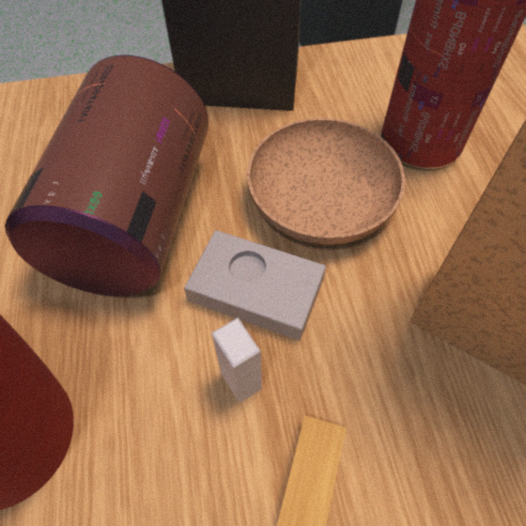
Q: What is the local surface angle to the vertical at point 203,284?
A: around 90°
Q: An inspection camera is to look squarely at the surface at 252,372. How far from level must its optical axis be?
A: around 0°
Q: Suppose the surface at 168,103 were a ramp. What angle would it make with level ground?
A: around 42°
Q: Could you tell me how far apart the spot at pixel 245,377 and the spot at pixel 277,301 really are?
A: around 5 centimetres
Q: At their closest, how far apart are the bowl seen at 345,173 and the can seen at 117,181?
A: around 3 centimetres
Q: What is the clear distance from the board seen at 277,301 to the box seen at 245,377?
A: around 2 centimetres
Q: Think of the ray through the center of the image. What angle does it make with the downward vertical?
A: around 31°
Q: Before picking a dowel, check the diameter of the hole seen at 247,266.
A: around 2 centimetres
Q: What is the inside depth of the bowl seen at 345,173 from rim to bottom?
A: around 2 centimetres
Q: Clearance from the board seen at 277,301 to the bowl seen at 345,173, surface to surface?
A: around 1 centimetre
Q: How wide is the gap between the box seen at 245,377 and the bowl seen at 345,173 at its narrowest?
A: around 7 centimetres
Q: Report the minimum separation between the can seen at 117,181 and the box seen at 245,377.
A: around 5 centimetres
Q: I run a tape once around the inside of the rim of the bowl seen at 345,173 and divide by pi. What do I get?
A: around 9 centimetres
